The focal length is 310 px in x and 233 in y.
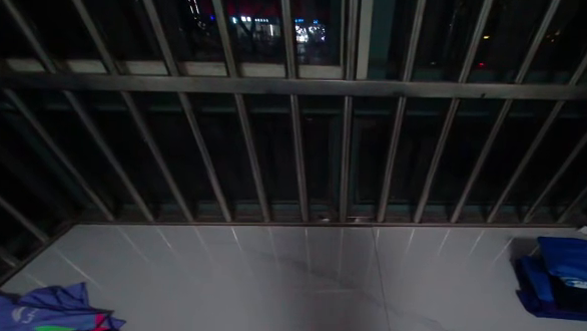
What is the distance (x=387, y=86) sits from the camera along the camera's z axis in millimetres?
605

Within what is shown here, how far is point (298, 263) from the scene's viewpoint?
36.83 inches

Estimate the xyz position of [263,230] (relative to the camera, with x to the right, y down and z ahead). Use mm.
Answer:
(-86, 247, 884)

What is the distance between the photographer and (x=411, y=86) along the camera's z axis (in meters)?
0.597

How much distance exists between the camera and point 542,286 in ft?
1.578

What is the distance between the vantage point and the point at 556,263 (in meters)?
0.477

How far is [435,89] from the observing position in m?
0.589

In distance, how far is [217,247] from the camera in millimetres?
920

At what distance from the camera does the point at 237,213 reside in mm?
877

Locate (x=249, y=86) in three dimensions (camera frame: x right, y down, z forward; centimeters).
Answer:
(-7.0, -16.8, 63.9)

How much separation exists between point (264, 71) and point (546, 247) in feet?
2.369

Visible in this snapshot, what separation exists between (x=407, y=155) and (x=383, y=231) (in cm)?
28.7

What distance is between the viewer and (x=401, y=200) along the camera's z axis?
878 mm

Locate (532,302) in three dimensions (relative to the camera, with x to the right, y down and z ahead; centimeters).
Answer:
(46.6, 34.2, 47.5)

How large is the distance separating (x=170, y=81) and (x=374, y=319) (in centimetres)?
66.6

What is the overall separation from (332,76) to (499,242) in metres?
0.714

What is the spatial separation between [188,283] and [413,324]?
2.422ft
